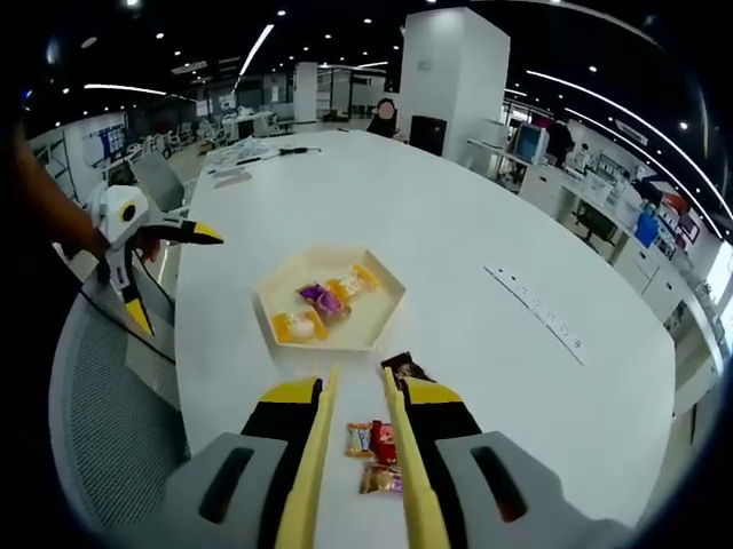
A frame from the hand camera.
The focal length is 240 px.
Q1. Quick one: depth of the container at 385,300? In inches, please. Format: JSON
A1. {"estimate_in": 14.6}

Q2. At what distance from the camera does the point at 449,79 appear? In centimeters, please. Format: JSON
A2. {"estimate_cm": 197.6}

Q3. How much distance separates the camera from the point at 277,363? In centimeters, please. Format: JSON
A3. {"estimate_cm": 28.5}

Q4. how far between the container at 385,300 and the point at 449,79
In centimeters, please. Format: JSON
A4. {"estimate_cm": 297.5}

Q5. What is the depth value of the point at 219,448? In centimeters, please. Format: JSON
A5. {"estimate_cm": 4.8}

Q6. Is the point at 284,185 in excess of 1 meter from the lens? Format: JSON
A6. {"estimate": false}

